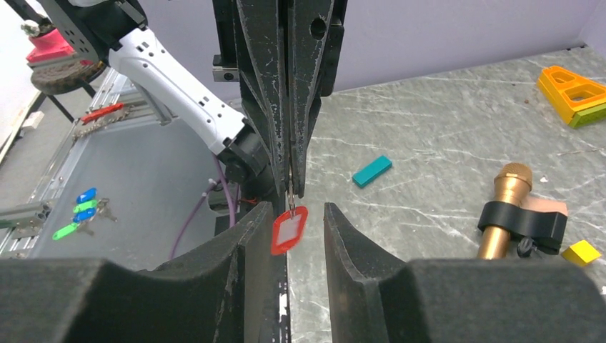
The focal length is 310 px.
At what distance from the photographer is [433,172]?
55.0 centimetres

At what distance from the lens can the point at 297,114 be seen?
14.9 cm

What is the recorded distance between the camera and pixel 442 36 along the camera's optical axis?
0.693 meters

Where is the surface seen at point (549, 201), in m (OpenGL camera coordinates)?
(0.367, -0.048, -0.467)

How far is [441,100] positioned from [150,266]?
2.132ft

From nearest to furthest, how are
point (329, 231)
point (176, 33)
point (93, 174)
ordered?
point (329, 231), point (176, 33), point (93, 174)

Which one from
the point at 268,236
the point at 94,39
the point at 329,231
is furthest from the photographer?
the point at 94,39

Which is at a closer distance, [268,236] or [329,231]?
[329,231]

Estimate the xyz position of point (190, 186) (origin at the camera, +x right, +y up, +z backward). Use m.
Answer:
(-0.238, -0.032, -0.623)

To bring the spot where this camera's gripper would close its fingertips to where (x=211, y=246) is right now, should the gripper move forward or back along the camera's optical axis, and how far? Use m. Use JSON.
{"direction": "back", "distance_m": 0.060}

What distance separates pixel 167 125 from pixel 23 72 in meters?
2.665

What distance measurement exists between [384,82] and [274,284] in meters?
0.553

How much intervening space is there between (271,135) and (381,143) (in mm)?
489

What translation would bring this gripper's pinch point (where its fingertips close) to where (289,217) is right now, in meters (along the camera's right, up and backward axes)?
(-0.004, -0.006, -0.015)

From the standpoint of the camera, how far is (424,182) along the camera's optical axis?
541mm

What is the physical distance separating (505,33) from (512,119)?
0.244 metres

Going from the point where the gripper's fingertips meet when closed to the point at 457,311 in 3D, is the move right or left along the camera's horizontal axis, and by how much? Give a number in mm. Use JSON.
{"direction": "right", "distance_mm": 20}

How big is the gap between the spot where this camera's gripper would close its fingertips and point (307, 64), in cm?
6.9

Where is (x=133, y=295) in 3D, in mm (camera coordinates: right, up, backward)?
(-22, -16, -39)

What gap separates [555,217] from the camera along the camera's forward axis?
39.4 centimetres

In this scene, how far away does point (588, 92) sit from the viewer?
1.913ft

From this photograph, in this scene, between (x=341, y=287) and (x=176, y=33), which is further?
(x=176, y=33)

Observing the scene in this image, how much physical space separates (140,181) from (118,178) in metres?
0.063

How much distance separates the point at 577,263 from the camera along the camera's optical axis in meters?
0.408

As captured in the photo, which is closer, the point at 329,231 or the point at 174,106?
the point at 329,231

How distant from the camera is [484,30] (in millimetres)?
690

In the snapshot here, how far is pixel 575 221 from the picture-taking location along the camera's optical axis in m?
0.455
